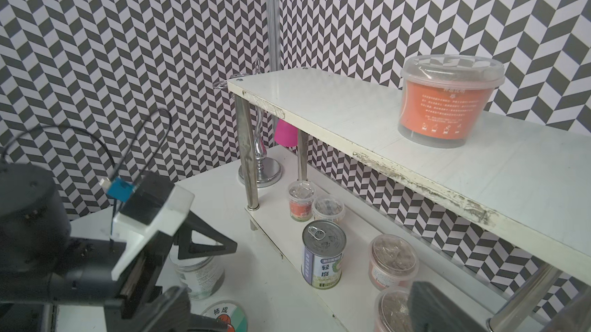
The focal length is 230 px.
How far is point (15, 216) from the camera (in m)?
0.17
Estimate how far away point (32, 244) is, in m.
0.19
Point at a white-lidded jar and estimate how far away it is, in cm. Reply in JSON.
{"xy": [392, 254], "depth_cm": 38.5}
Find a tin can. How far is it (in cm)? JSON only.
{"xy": [323, 235], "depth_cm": 39.6}
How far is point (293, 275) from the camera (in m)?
0.48
